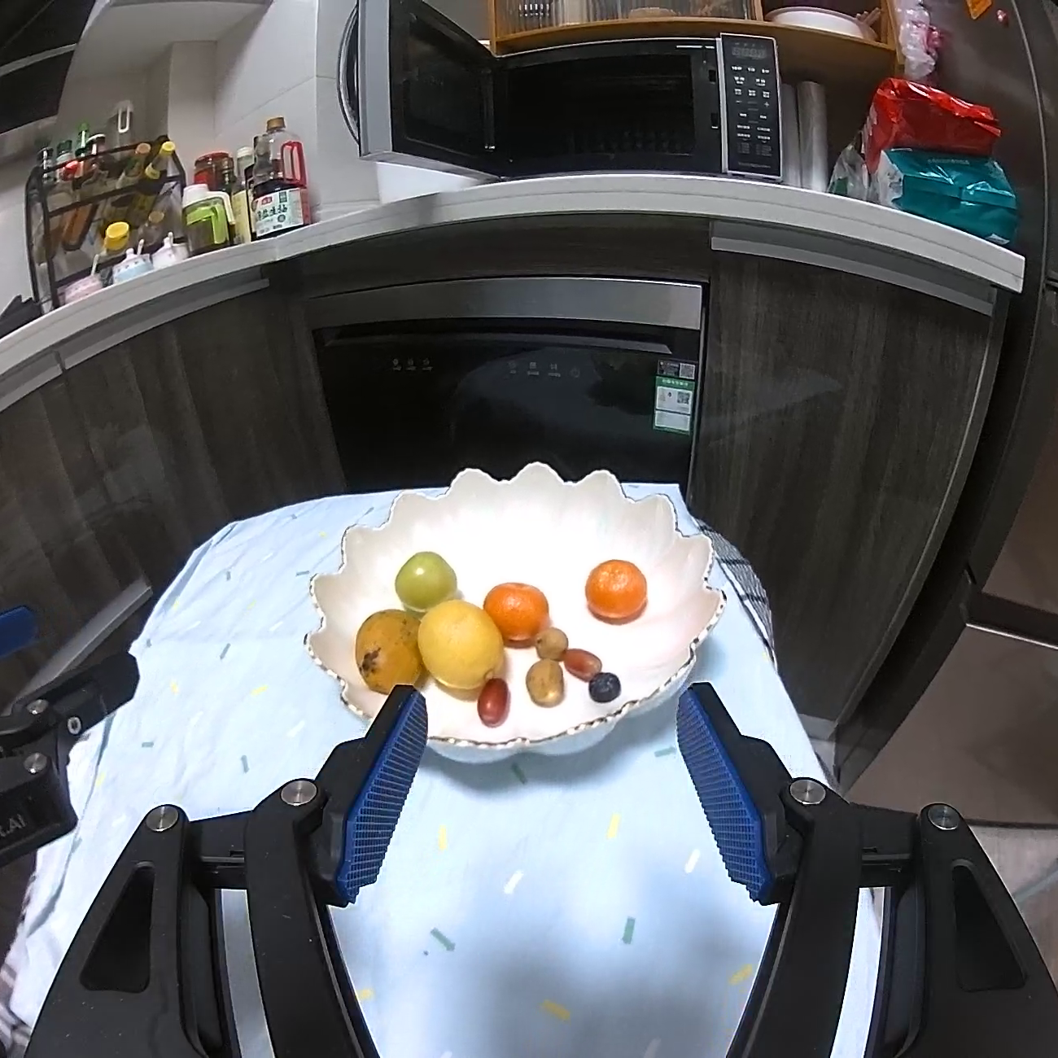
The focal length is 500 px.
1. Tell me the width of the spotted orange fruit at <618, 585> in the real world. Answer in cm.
Roughly 4.4 cm
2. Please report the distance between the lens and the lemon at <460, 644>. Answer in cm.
Roughly 30.2 cm
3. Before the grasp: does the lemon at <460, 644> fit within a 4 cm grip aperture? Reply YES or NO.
NO
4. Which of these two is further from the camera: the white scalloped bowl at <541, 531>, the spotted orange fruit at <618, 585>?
The white scalloped bowl
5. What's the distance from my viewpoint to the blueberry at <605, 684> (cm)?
Roughly 31.2 cm
